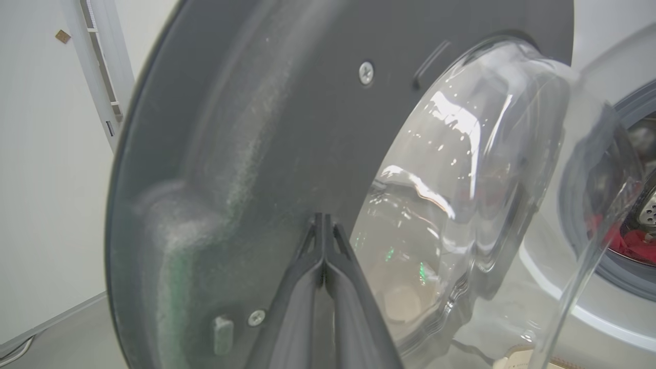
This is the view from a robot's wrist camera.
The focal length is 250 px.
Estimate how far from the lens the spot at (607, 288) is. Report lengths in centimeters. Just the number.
33.7
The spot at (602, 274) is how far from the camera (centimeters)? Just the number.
33.4
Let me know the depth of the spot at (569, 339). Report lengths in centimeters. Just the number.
37.3
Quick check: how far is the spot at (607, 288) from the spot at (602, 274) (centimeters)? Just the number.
2.6
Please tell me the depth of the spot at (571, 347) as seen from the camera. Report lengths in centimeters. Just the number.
37.4
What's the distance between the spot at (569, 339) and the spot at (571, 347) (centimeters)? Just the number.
1.6
